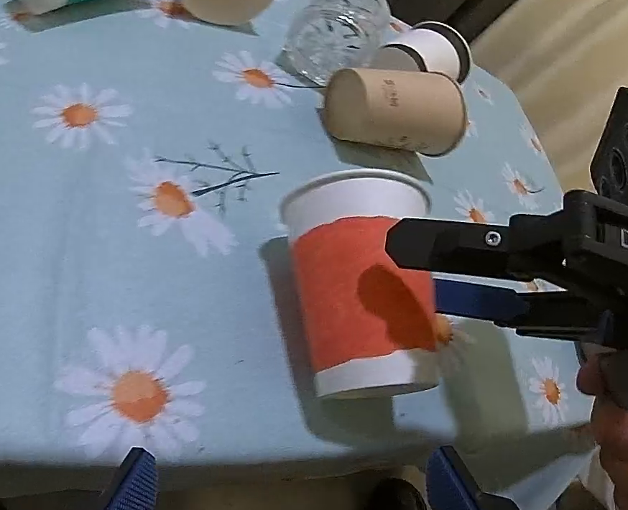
Prompt: Tell me how far into the scene point [173, 98] sits, measured from the camera. Round it.
Response: 10in

Prompt: Estimate the camera's range to point [167, 93]. Round it.
Response: 10in

Prompt: Please tell me the depth of point [170, 46] as seen from the camera. Round it.
Response: 11in

Prompt: point [511, 411] vs point [184, 411], which is further away
Response: point [511, 411]

